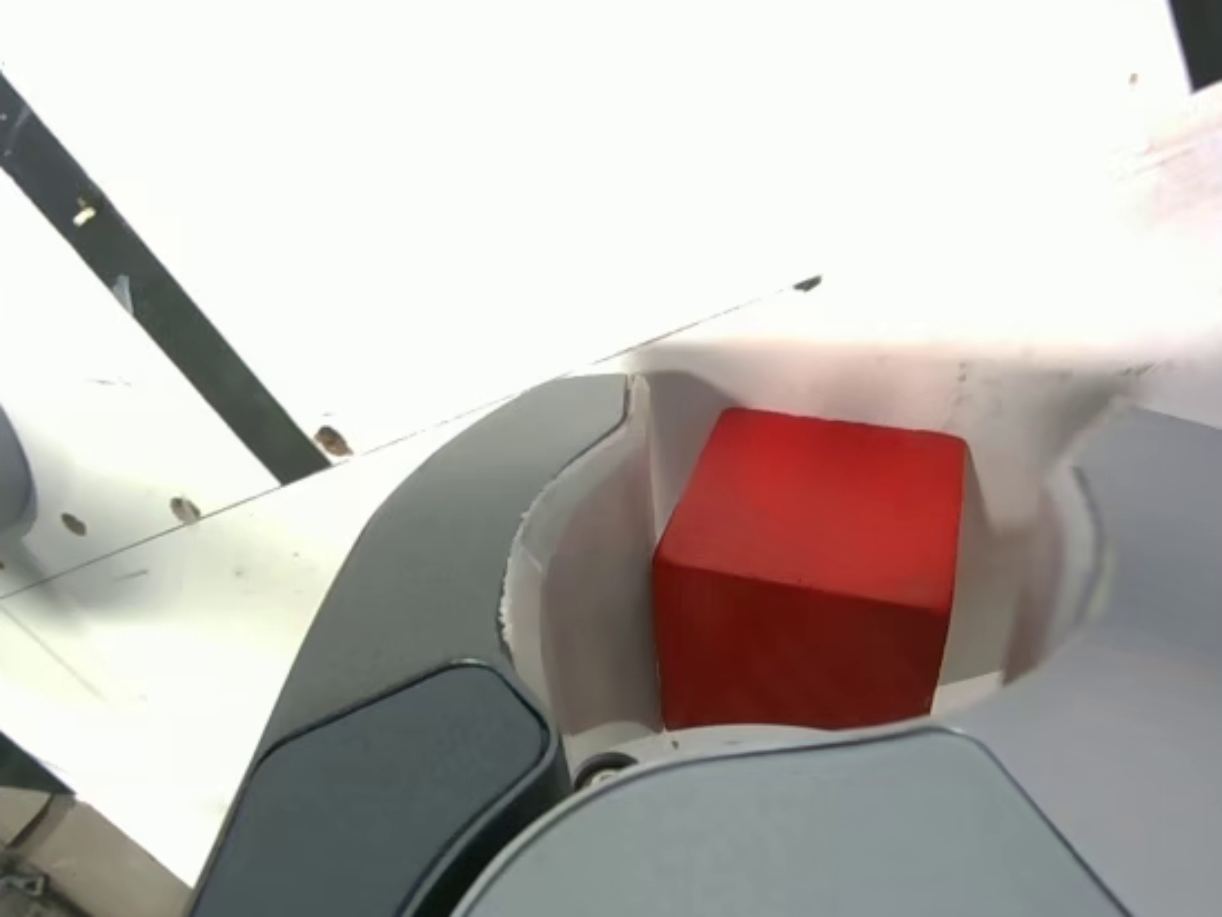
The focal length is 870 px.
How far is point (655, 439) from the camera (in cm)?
15.9
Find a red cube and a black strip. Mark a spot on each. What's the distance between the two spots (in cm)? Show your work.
Red cube: at (806, 555), depth ≈ 11.5 cm
Black strip: at (228, 388), depth ≈ 19.0 cm
Gap across the image ≈ 11.6 cm
Depth gap = 19.0 - 11.5 = 7.5 cm
Straight-line distance = √(gap across the image² + depth gap²) = √(11.6² + 7.5²) = 13.8 cm
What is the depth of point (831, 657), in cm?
11.4
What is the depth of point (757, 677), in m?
0.120
